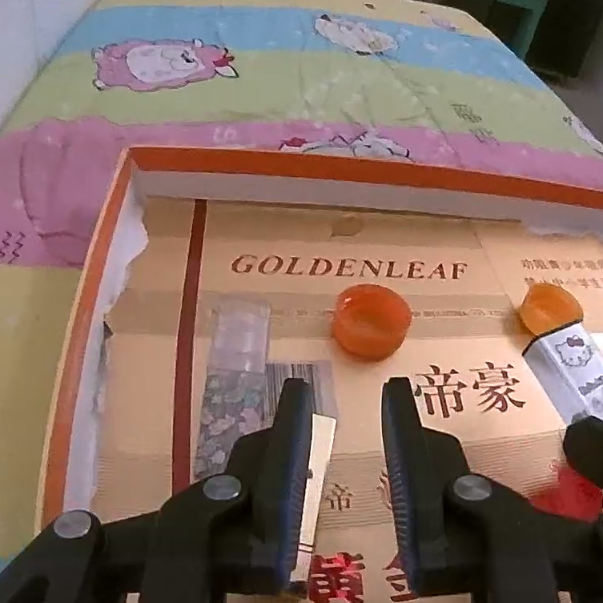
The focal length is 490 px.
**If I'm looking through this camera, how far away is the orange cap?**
Close to 19.3 cm.

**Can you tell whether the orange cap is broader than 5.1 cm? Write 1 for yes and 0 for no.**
0

